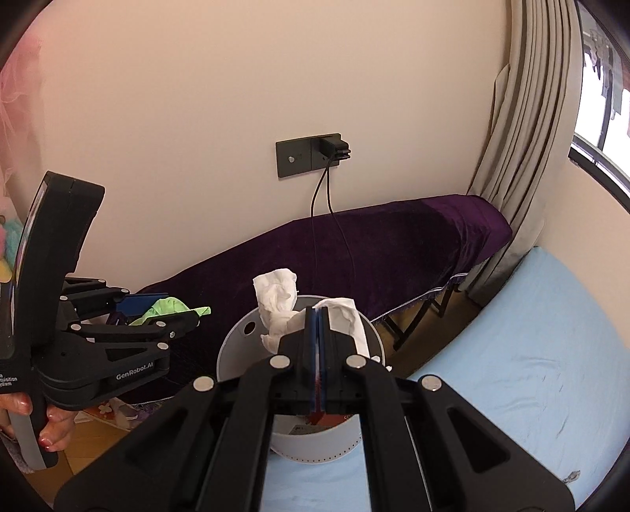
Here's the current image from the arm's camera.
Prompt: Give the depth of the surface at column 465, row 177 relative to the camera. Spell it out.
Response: Nine hundred seventy-five millimetres

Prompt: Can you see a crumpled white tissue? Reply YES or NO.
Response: YES

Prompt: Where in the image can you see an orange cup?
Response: Not in frame

